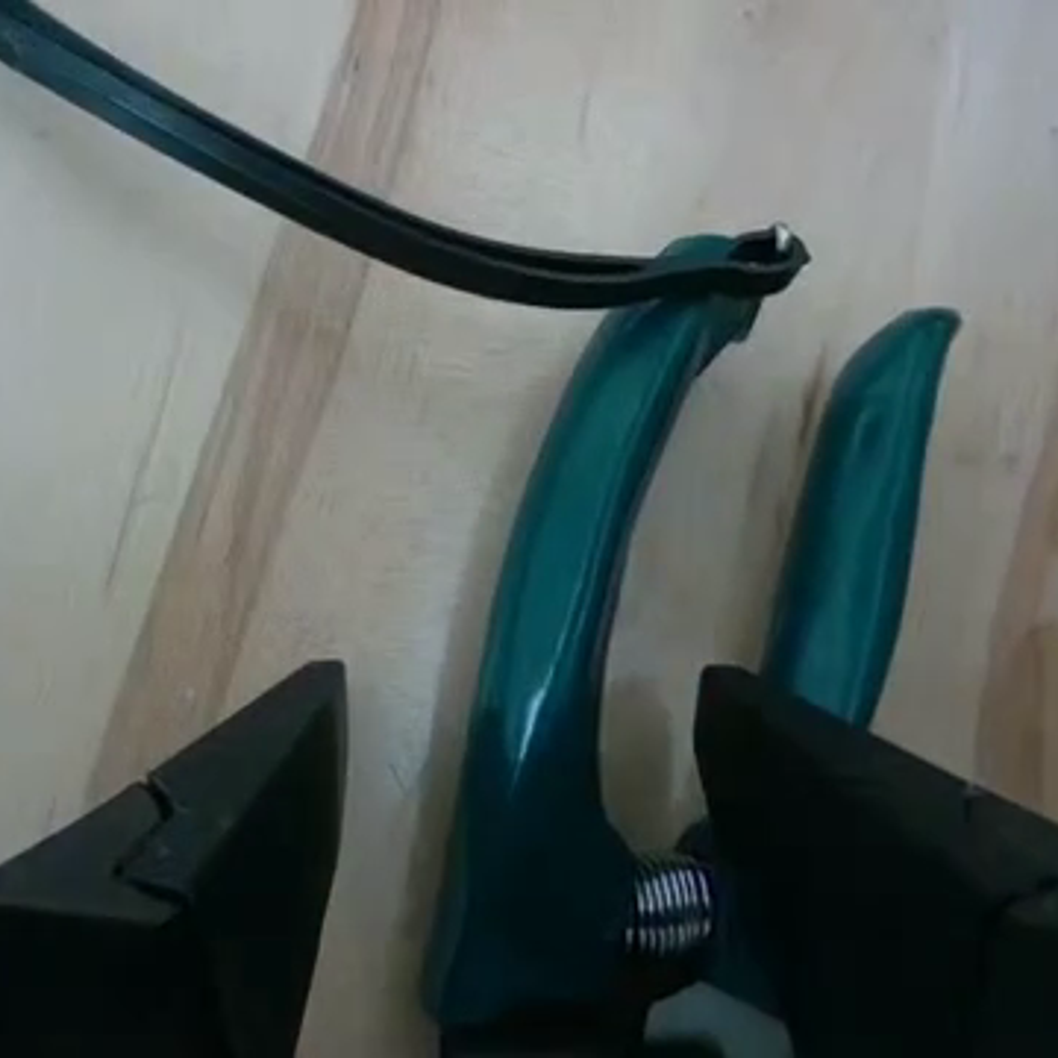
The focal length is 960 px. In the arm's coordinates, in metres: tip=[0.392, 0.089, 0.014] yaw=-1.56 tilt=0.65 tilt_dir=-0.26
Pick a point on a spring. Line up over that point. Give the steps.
Spring: at (671, 900)
Where the gripper would land: (528, 702)
Error right in the image ≈ 0.014 m
Error up in the image ≈ -0.021 m
Image right, in the arm's axes = (cos(yaw), sin(yaw)) = (cos(-1.56), sin(-1.56)) = (0.011, -1.000)
Image up, in the arm's axes = (-sin(yaw), cos(yaw)) = (1.000, 0.011)
Move = error right * image right + error up * image up = 0.014 * (0.011, -1.000) + (-0.021) * (1.000, 0.011) = (-0.021, -0.014) m
New position = tip + move = (0.392, 0.089) + (-0.021, -0.014) = (0.371, 0.075) m
Distance to move = sqrt((-0.021)^2 + (-0.014)^2) = 0.025 m
Lined up before the move (within 0.02 m)? 0.025 >= 0.02, so no
